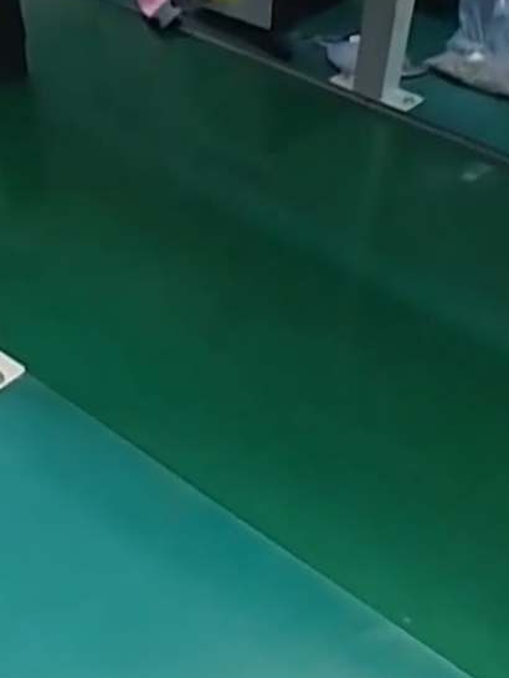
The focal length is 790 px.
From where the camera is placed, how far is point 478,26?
0.93m

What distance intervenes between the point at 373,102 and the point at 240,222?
20.7 centimetres

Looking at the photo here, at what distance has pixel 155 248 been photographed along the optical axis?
3.211ft

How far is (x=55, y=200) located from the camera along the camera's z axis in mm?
983

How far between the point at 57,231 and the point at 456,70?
51.3 centimetres

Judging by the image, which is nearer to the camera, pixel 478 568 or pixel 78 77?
pixel 478 568

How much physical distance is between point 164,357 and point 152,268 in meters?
0.12

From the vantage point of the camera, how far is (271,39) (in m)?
0.96

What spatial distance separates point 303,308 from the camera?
1019 mm

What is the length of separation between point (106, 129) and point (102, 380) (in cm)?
32.0

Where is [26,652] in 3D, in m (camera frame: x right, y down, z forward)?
(-0.272, 0.374, 0.930)

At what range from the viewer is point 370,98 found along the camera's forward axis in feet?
2.93

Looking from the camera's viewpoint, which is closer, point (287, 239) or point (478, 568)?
point (478, 568)

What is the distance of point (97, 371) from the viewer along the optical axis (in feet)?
3.44

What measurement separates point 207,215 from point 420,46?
0.32 m

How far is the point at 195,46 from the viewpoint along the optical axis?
3.165ft

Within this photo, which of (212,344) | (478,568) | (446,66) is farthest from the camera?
(212,344)

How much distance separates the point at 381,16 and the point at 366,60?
5.5 centimetres

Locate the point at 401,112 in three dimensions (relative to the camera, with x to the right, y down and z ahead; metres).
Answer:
(0.160, -0.245, 0.874)

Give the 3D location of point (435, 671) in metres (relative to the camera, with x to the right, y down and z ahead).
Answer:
(0.094, 0.174, 0.401)

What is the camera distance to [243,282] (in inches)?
39.51

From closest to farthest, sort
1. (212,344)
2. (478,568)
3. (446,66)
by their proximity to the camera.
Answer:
(478,568)
(446,66)
(212,344)

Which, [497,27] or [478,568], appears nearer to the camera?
[478,568]
